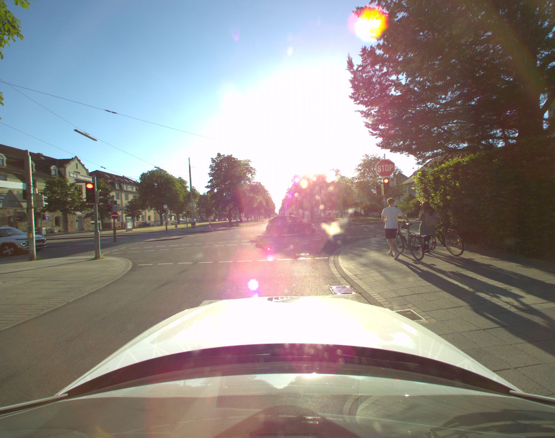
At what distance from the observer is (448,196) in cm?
690

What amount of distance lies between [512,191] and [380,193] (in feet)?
106

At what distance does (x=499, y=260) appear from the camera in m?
5.22

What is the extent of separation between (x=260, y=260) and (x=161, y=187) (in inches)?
2372

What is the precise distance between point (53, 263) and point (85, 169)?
60.3m

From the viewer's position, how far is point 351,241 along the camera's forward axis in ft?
36.8

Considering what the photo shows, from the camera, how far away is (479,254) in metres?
5.93

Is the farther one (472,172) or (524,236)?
(472,172)

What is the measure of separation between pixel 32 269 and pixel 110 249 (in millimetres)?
5982

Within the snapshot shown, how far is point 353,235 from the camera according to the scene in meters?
13.4

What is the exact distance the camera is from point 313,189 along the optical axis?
1325 inches

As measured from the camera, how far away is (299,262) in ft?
22.4

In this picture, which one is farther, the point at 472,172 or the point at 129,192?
the point at 129,192

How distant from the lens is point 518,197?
5001 mm

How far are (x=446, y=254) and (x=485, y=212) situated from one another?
1514mm

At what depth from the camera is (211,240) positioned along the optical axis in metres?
14.2

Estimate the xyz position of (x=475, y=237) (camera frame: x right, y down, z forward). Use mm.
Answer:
(6066, 622, 6481)

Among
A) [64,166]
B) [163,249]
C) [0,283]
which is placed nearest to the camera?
[0,283]

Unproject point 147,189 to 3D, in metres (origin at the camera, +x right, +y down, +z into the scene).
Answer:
(-35.22, -7.46, 54.73)

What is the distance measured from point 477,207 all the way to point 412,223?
1.93 metres

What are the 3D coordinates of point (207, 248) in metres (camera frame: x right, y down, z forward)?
(-3.69, 1.54, 10.40)

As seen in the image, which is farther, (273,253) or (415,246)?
(273,253)

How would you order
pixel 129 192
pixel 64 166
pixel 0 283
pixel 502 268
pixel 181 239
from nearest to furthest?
pixel 502 268
pixel 0 283
pixel 181 239
pixel 64 166
pixel 129 192
